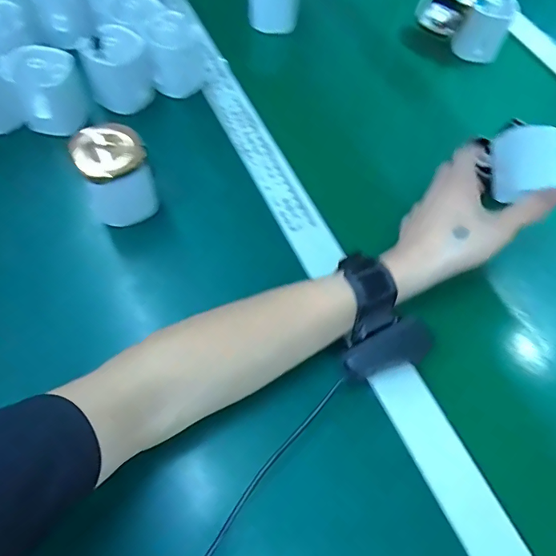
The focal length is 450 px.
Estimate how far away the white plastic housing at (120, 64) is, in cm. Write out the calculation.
Edges: (103, 24), (137, 112)
True span ≈ 10.0 cm
Span in the image = √((137 − 103)² + (112 − 24)²) = 94 px
Depth = focal length × true span ÷ span in the image = 450 × 10.0 ÷ 94 = 47.9 cm
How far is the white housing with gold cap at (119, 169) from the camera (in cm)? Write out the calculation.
Edges: (94, 125), (135, 224)
True span ≈ 9.6 cm
Span in the image = √((135 − 94)² + (224 − 125)²) = 107 px
Depth = focal length × true span ÷ span in the image = 450 × 9.6 ÷ 107 = 40.4 cm
